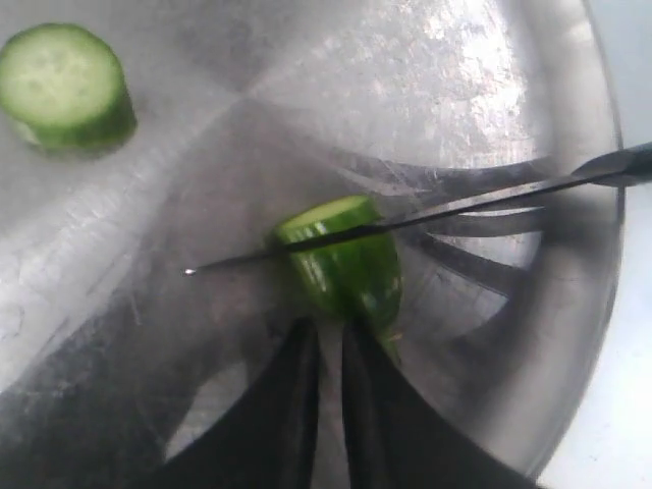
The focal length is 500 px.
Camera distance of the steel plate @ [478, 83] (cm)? 17.2
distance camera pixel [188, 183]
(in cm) 12.4
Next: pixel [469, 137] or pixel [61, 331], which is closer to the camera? pixel [61, 331]
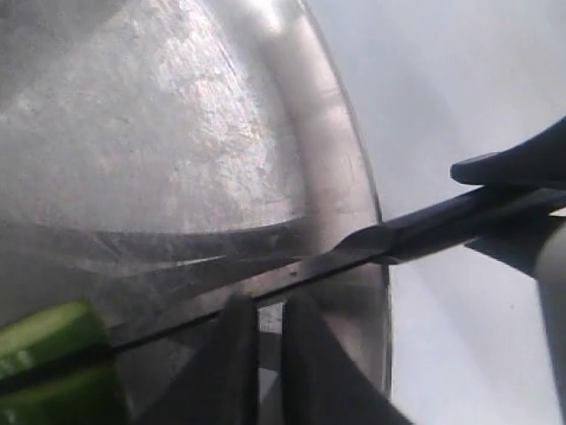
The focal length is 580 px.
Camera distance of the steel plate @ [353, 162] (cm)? 19.8
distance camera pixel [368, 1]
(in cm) 25.1
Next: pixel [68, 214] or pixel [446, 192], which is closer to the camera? pixel [68, 214]
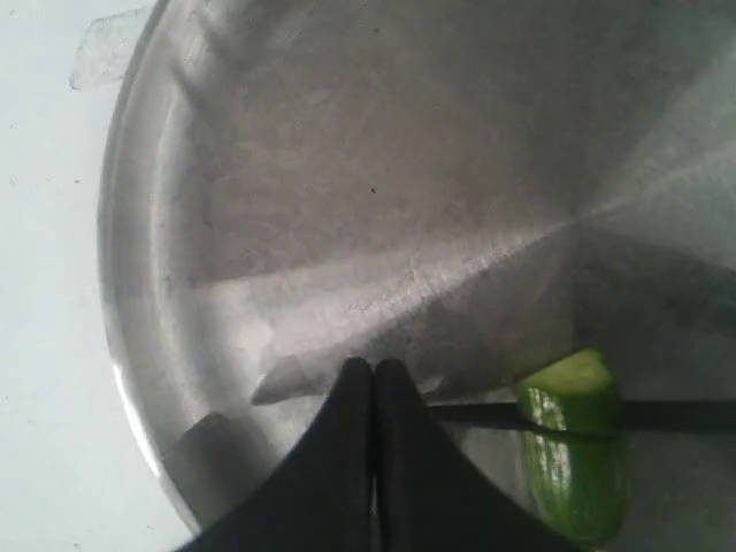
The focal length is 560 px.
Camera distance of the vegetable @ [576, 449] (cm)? 12.6
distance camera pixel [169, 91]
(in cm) 16.7
